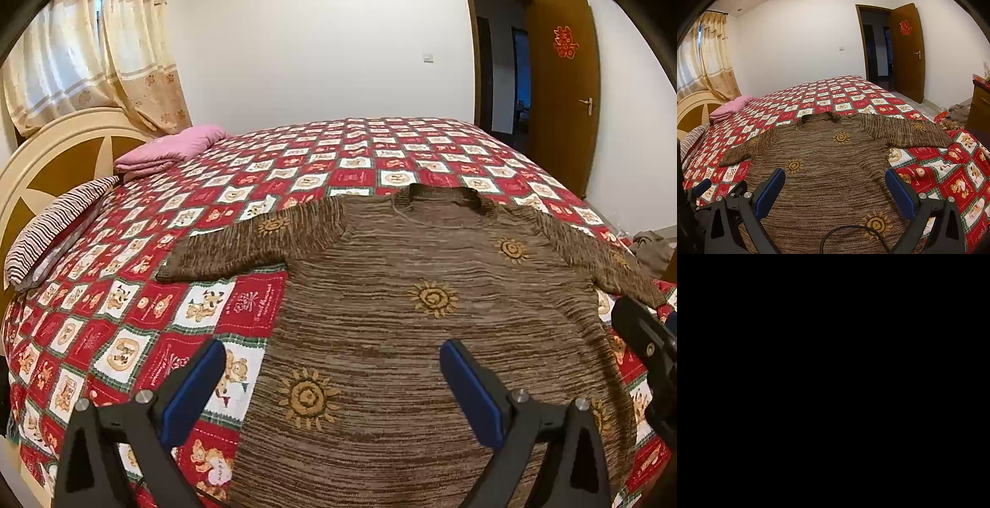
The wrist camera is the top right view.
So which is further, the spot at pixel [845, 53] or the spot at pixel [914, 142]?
The spot at pixel [845, 53].
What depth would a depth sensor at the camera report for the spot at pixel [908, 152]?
~270 mm.
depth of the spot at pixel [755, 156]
~340 mm.
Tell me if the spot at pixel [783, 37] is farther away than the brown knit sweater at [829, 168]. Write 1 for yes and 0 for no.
1
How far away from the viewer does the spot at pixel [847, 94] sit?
~714 mm.
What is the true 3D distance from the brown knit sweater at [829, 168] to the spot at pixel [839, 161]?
~31 mm.
